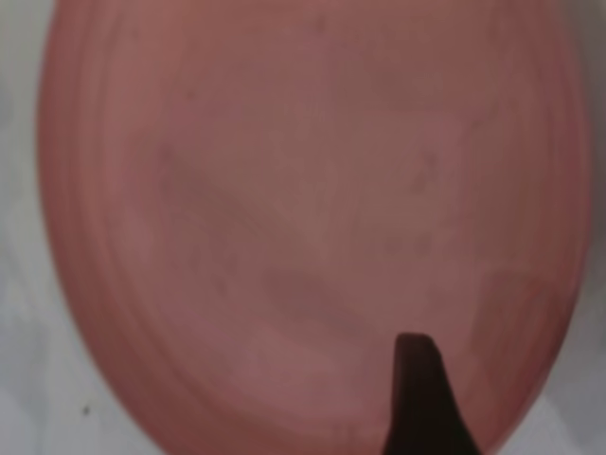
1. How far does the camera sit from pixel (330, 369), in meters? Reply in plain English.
I'd estimate 0.181 m.
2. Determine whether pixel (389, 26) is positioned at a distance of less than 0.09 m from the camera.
no
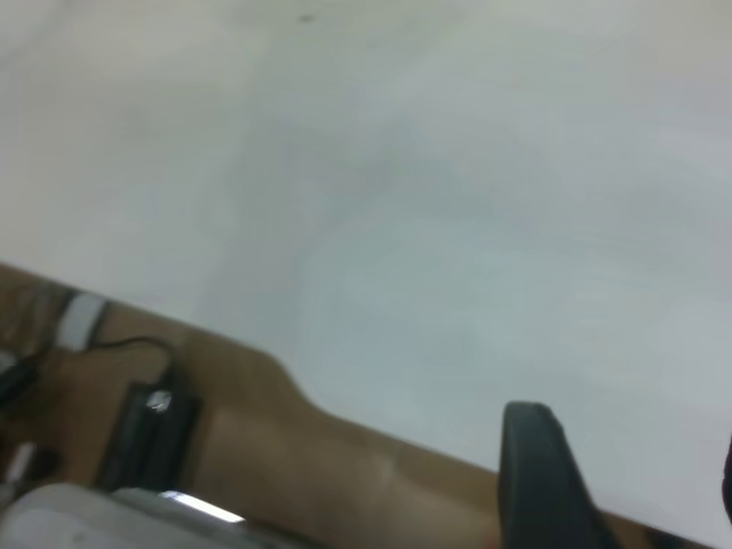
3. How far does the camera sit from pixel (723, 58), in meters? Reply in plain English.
I'd estimate 0.464 m.
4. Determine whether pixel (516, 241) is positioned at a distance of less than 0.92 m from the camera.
yes
